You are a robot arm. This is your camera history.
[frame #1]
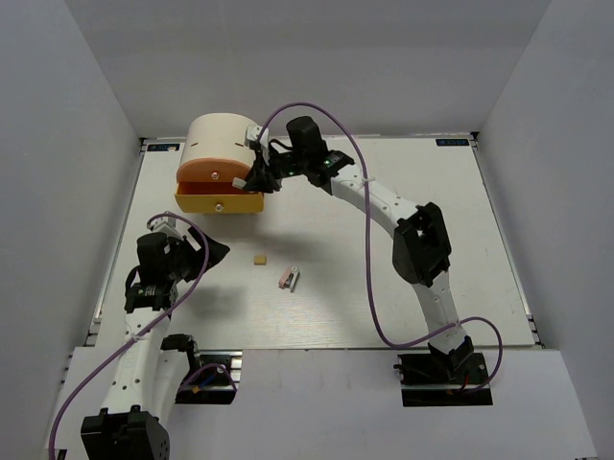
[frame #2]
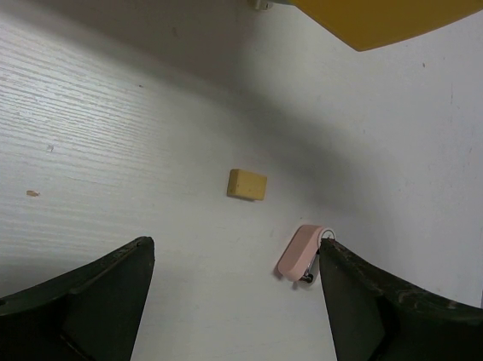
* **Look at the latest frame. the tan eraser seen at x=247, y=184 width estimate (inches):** 1.0
